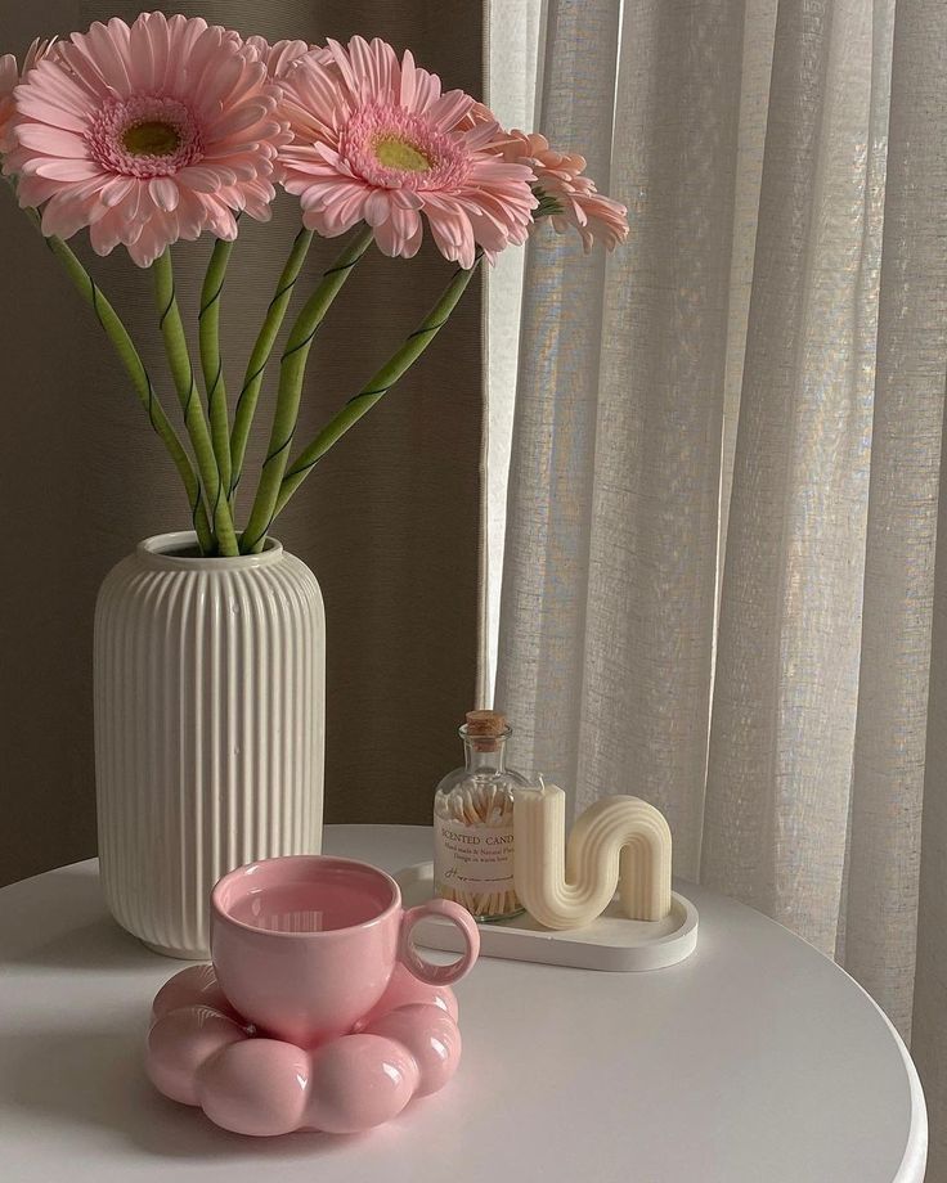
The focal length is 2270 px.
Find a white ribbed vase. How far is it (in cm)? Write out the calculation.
Location: (203, 729)
Opposite edges: (176, 953), (223, 559)
Apparent size = √((223 − 176)² + (953 − 559)²) = 397 px
Actual size ≈ 20.0 cm
Depth = focal length × actual size ÷ apparent size = 2270 × 20.0 ÷ 397 = 114.4 cm
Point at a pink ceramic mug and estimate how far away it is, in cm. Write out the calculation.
Location: (319, 943)
Opposite edges: (211, 945), (479, 938)
Apparent size = √((479 − 211)² + (945 − 938)²) = 268 px
Actual size ≈ 12.3 cm
Depth = focal length × actual size ÷ apparent size = 2270 × 12.3 ÷ 268 = 104.2 cm
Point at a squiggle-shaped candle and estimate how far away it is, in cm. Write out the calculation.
Location: (589, 858)
Opposite edges: (515, 844), (669, 873)
Apparent size = √((669 − 515)² + (873 − 844)²) = 157 px
Actual size ≈ 8.2 cm
Depth = focal length × actual size ÷ apparent size = 2270 × 8.2 ÷ 157 = 118.6 cm
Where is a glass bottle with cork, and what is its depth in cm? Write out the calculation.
Location: (478, 824)
Opposite edges: (475, 917), (483, 711)
Apparent size = √((483 − 475)² + (917 − 711)²) = 206 px
Actual size ≈ 10.9 cm
Depth = focal length × actual size ÷ apparent size = 2270 × 10.9 ÷ 206 = 120.1 cm
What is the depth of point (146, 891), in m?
1.158
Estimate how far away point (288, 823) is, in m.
1.169
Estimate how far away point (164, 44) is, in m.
1.064
